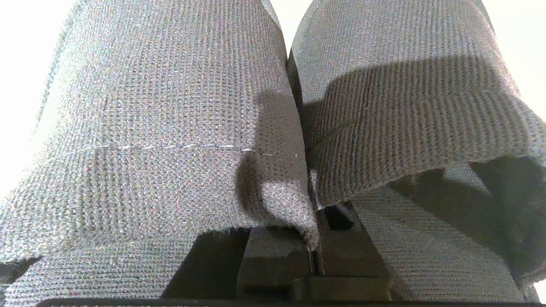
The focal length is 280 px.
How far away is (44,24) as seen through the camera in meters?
0.52
